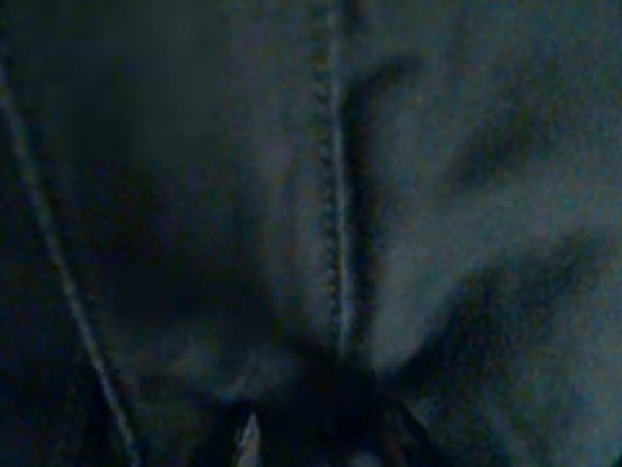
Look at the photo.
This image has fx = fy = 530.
(1) What's the camera depth reading for the trousers @ (456,196)?
[a] 2.7 centimeters
[b] 19.8 centimeters
[c] 10.2 centimeters
[d] 5.2 centimeters
Solution: [c]
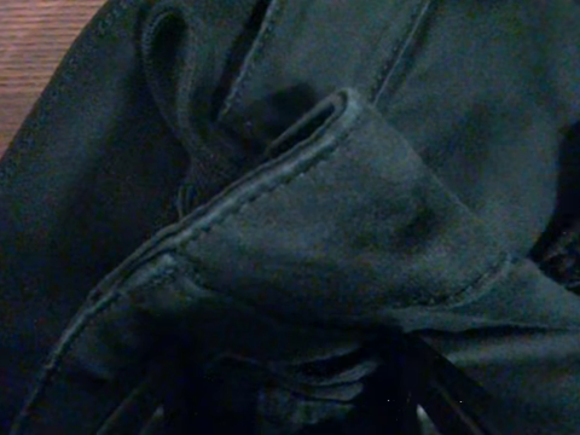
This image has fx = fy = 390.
(2) What's the camera depth reading for point (106,228)?
[a] 12.4 centimeters
[b] 7.9 centimeters
[c] 5.0 centimeters
Solution: [a]
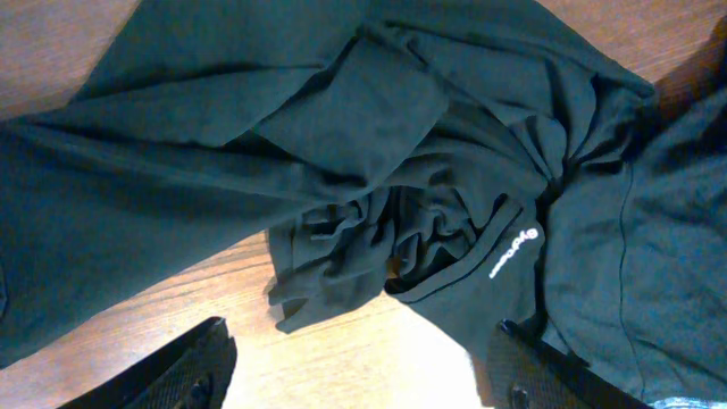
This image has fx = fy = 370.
(3) What's the camera depth reading for point (670,132)?
[a] 41.2 centimeters
[b] 20.2 centimeters
[c] 28.8 centimeters
[d] 58.8 centimeters
Solution: [c]
